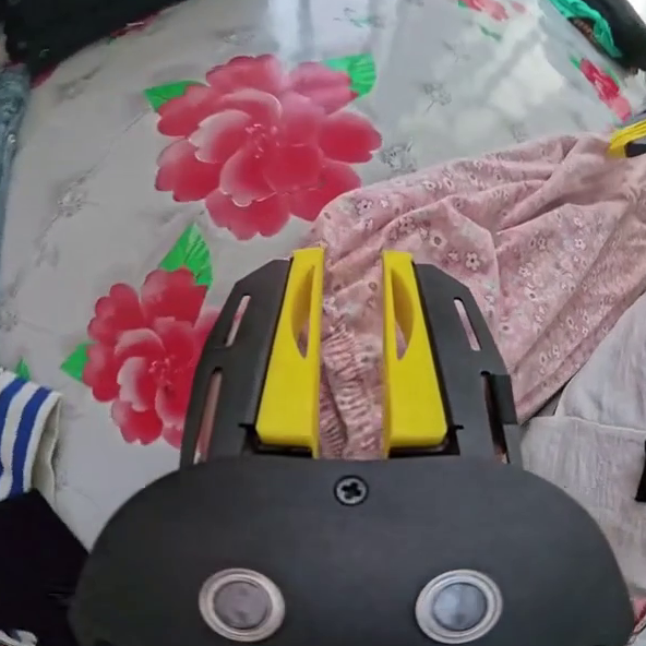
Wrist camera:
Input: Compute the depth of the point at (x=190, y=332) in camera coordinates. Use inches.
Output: 10.3 in or so.
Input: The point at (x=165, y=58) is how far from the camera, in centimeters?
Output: Somewhere near 26.5 cm.
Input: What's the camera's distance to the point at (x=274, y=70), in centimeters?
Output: 28.3 cm.
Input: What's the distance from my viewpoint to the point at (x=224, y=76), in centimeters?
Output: It's roughly 27.4 cm from the lens.
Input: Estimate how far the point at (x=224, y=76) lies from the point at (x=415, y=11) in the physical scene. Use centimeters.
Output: Estimated: 36.4 cm.
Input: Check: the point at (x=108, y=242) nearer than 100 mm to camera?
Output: no
